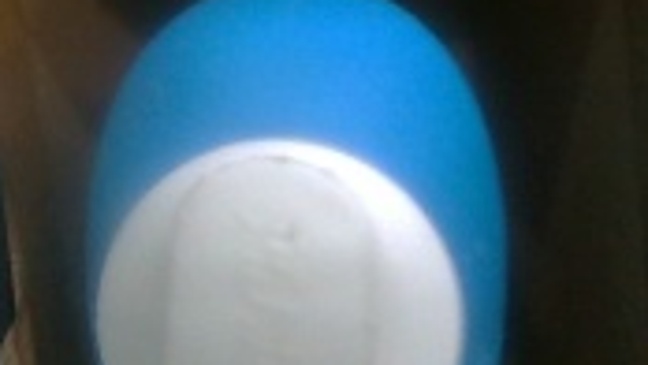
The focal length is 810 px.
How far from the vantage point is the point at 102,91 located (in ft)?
0.52

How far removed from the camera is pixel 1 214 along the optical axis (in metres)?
0.09

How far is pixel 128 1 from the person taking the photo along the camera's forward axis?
0.19 metres

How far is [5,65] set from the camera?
0.369 feet
